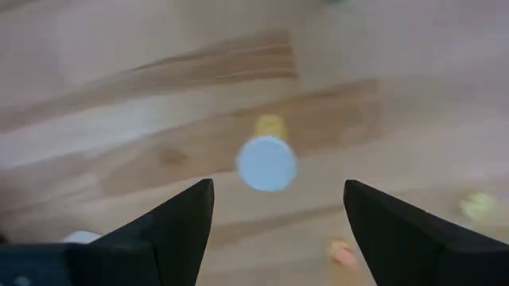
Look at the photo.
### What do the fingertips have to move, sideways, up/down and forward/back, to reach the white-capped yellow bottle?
left by 0.5cm / up by 1.0cm / forward by 1.0cm

